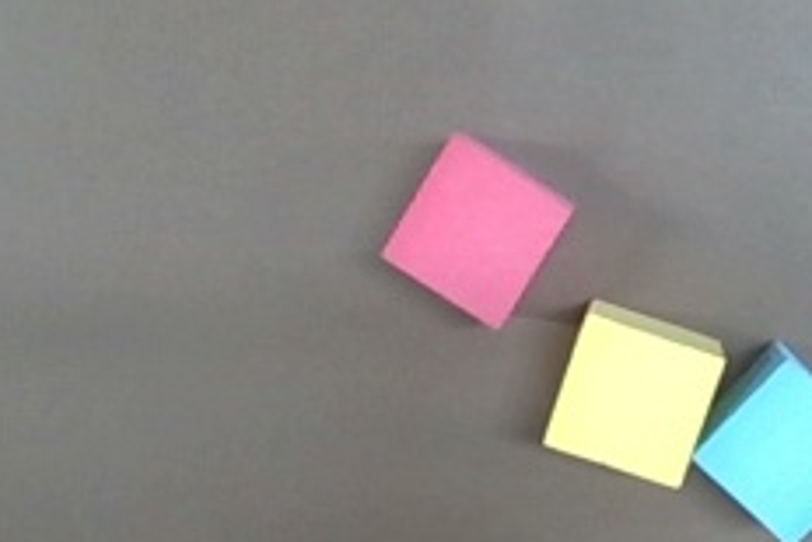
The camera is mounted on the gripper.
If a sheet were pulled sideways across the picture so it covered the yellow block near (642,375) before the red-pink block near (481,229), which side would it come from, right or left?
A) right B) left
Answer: A) right
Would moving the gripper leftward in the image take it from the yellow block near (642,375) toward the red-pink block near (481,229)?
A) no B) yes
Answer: B) yes
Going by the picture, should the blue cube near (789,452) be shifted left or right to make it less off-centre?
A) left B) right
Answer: A) left
